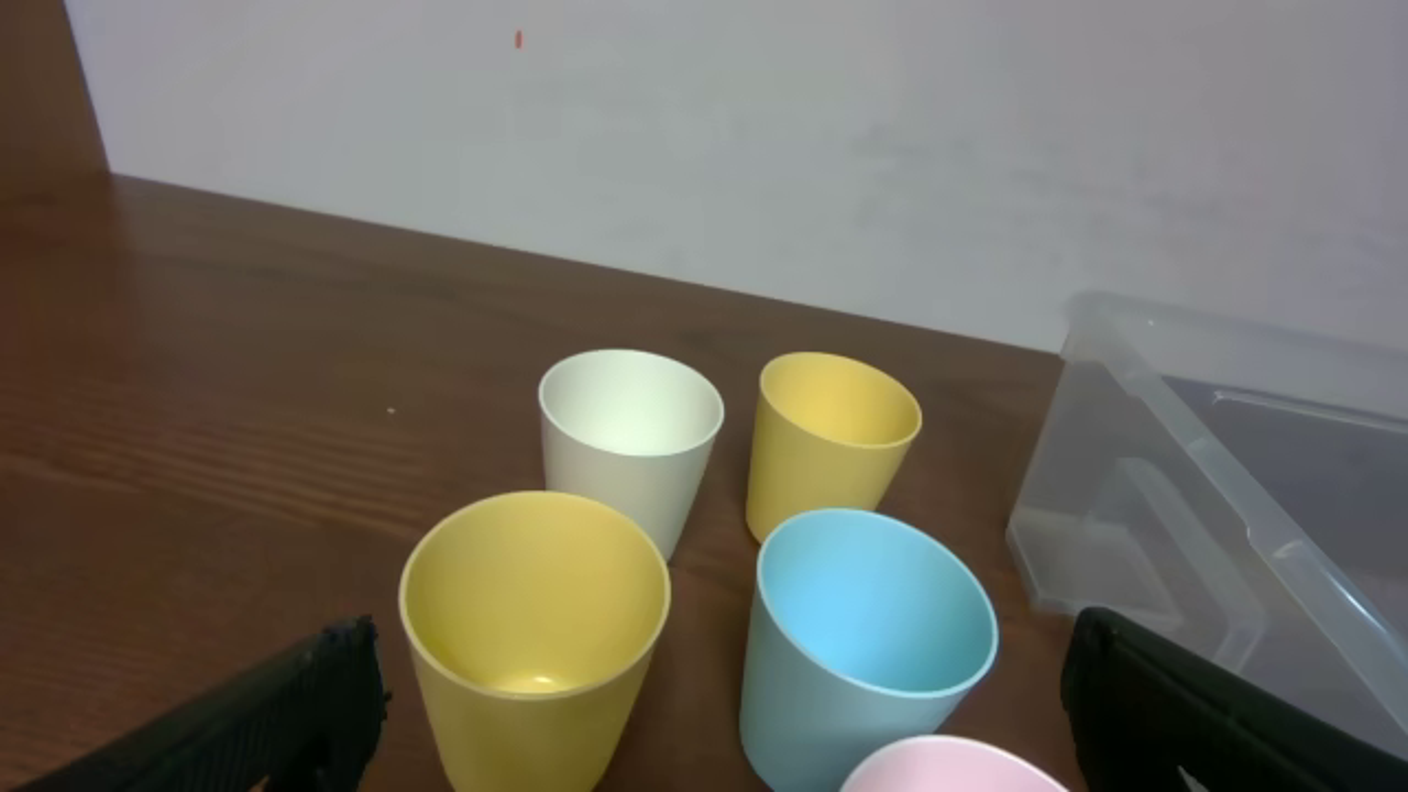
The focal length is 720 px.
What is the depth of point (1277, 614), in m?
0.18
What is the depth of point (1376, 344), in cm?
56.3
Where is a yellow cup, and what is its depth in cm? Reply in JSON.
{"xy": [815, 460], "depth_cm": 30.4}
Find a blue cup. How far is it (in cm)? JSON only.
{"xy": [872, 630], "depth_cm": 27.2}
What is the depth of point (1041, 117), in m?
0.50
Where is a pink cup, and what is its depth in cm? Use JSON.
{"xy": [920, 757], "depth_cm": 20.0}
